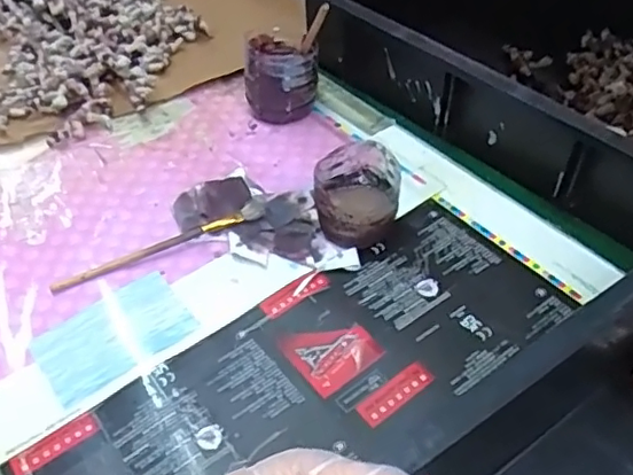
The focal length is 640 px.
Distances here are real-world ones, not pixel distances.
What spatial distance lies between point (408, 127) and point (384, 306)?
223 mm

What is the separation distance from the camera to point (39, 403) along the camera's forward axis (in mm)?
419

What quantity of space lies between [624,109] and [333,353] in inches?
13.20

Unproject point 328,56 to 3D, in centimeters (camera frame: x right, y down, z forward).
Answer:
(1.2, -19.1, 68.1)

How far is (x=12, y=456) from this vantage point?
1.297 ft

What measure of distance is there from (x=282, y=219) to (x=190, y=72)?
24.3 centimetres

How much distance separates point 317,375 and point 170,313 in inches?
4.74

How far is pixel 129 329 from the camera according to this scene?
1.508 feet

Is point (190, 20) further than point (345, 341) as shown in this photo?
Yes

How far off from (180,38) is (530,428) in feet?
1.81

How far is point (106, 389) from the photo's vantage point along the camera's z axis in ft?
1.40

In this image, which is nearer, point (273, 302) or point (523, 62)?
point (273, 302)

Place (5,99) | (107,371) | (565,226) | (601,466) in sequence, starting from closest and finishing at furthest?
(601,466) → (107,371) → (565,226) → (5,99)

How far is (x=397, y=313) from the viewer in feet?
1.54

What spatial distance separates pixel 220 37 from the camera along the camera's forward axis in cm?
73.3

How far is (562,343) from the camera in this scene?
1.113 feet

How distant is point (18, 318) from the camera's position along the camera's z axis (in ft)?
1.53

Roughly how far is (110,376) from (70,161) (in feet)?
0.81

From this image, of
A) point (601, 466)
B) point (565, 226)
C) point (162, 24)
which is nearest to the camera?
point (601, 466)

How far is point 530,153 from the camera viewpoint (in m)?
0.55

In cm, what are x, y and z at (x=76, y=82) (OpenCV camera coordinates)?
(-24.0, -15.5, 62.8)

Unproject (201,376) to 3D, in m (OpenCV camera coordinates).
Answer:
(-0.079, 0.096, 0.434)

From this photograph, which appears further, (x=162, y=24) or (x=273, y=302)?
(x=162, y=24)
